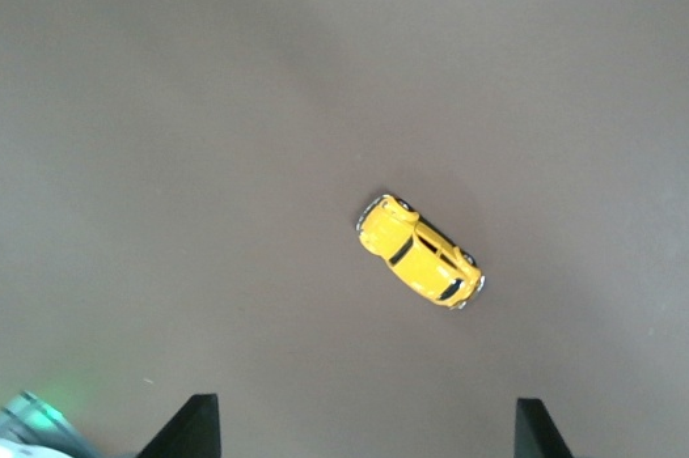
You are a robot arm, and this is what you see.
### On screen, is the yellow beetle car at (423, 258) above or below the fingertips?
above

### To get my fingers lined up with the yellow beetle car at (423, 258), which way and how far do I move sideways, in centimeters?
3 right

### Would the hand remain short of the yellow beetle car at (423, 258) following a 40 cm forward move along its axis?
no

